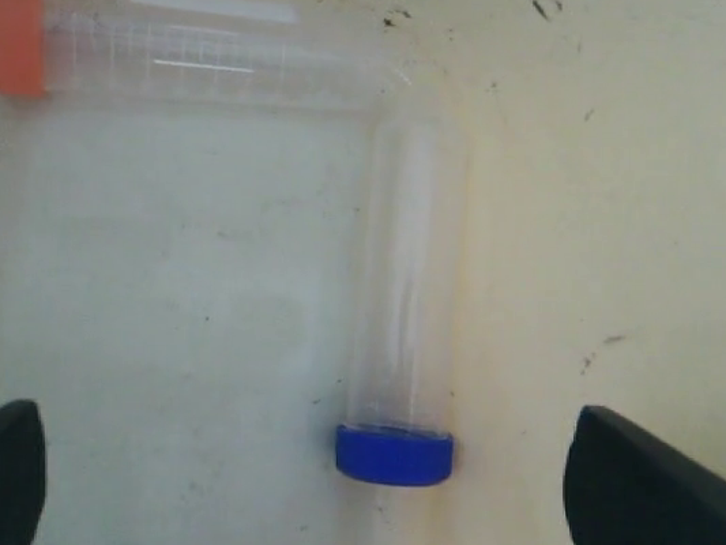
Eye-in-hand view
Input: Q: in the gripper frame, how should the end effector translate to align with the orange-cap tube at (196, 63), in cm? Answer in a sentence.
Output: To center the orange-cap tube at (196, 63) on the tool axis, the gripper moves 3.2 cm left and 6.1 cm up.
Input: Should the end effector go left or right so it's aligned with the blue-cap tube at (407, 301)? Answer in a sentence.
Output: Relative to the gripper, the blue-cap tube at (407, 301) is on the right.
Input: I want to know how far the blue-cap tube at (407, 301) is from the camera. (in cm) Answer in a sentence.
Output: The blue-cap tube at (407, 301) has a depth from the camera of 21.2 cm.
Input: What forward distance along the gripper's axis separates the fingertips from the orange-cap tube at (196, 63), in cm? Answer in a sentence.
Output: Projected onto the approach axis, the distance from the fingertips to the orange-cap tube at (196, 63) comes to 9.9 cm.
